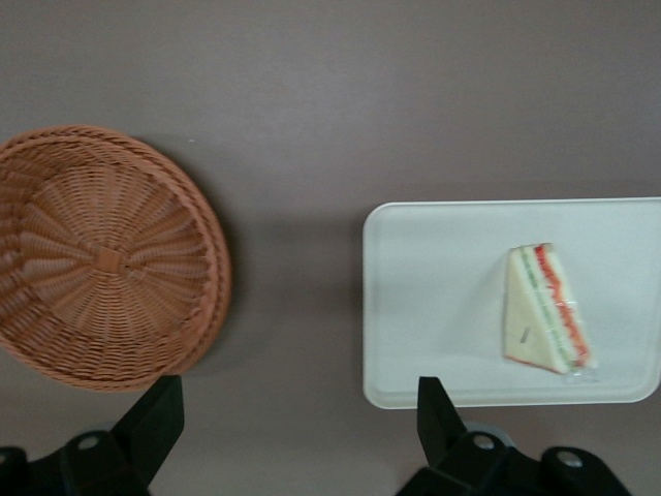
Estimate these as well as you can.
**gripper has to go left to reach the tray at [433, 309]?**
No.

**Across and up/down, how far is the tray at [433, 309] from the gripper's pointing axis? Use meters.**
You'd move 0.136 m right and 0.070 m down.

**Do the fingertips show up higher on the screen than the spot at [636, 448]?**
Yes.

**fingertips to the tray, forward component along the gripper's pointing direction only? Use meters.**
Still 0.319 m.

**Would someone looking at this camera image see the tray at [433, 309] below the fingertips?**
No.

